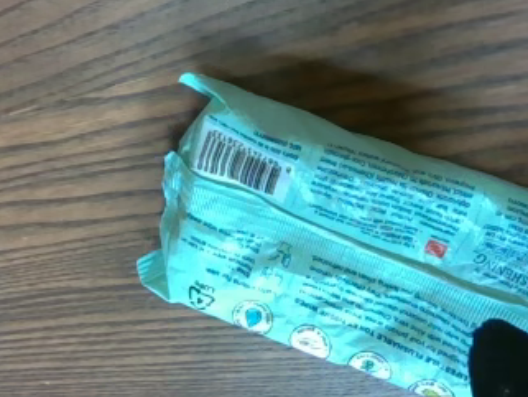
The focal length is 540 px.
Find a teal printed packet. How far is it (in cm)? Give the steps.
Pixel: (349, 244)
Opposite edges: (339, 363), (411, 151)
Apparent size = √((411 − 339)² + (363 − 151)²) = 224 px
Physical size ≈ 6.5 cm
Distance from the camera = focal length × physical size ÷ apparent size = 540 × 6.5 ÷ 224 = 15.7 cm
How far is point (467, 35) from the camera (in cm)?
14.9
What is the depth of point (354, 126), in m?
0.165
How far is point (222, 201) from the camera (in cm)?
15.4
